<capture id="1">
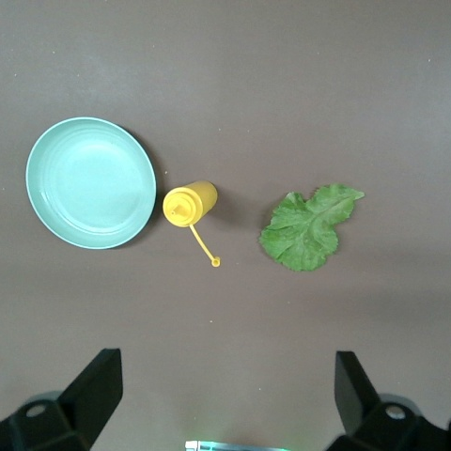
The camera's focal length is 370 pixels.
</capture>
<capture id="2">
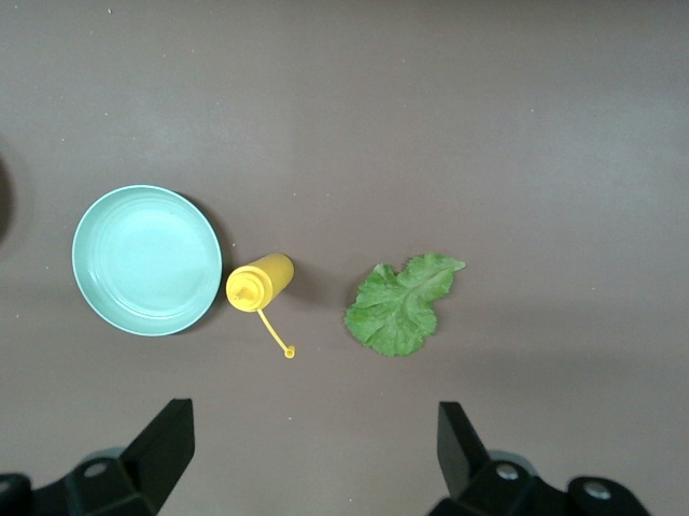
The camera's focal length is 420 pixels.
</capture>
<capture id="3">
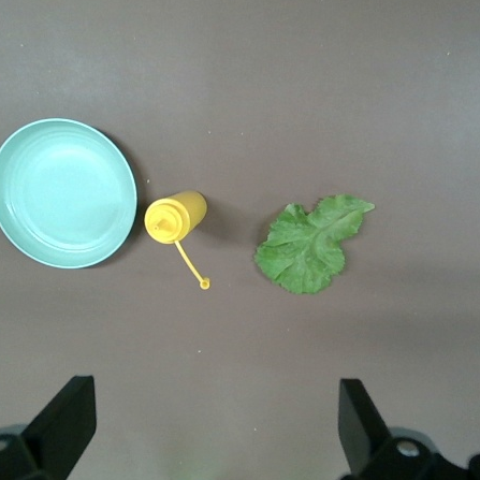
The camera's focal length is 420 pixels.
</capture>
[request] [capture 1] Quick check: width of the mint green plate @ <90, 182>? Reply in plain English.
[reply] Looks like 19.9 centimetres.
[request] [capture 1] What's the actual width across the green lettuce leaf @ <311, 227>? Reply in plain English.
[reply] It measures about 10.1 centimetres.
